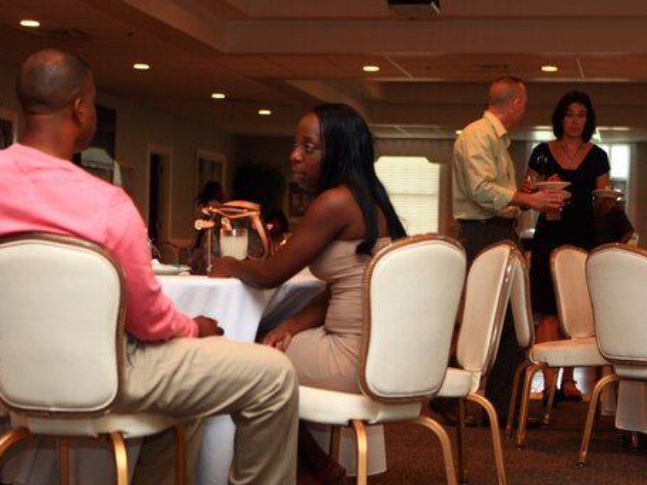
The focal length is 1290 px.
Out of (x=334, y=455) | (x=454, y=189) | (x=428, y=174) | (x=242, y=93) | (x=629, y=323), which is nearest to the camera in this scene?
(x=334, y=455)

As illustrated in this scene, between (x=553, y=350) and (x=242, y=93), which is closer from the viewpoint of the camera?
(x=553, y=350)

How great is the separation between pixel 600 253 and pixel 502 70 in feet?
31.1

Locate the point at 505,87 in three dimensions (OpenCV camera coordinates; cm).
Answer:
(90, -77, 636)

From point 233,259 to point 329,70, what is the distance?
10925 millimetres

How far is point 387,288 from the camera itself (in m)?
3.44

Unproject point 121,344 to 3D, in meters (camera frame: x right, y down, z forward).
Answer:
(-0.47, 0.24, 3.05)

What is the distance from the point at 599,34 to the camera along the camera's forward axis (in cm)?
1229

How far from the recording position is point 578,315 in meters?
6.04

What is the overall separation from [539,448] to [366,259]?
7.25 feet

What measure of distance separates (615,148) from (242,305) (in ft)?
66.9

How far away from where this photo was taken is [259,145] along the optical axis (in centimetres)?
2450

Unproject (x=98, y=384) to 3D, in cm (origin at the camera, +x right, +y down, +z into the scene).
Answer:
(-53, 33, 305)

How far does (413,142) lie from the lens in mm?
23587

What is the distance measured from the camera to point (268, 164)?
2432cm

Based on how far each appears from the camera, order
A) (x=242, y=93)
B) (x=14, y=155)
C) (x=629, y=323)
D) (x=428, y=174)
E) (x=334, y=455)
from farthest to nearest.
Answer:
(x=428, y=174)
(x=242, y=93)
(x=629, y=323)
(x=334, y=455)
(x=14, y=155)

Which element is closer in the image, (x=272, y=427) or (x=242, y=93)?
(x=272, y=427)

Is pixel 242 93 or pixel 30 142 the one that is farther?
pixel 242 93

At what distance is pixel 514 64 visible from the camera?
1383 cm

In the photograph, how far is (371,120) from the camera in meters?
20.5

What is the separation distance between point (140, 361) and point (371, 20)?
9.99 meters

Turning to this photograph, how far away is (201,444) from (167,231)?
665 inches

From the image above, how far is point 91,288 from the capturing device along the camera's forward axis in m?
3.00
